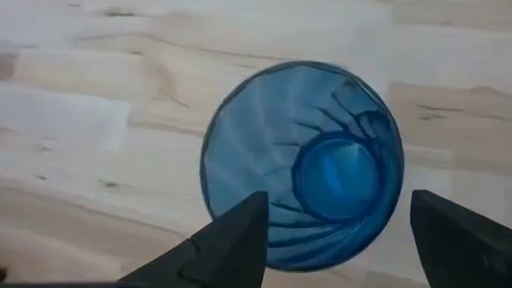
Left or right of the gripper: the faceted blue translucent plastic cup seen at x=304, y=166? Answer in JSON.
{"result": "left"}
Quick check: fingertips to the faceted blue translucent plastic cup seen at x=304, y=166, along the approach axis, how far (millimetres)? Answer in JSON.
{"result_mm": 49}
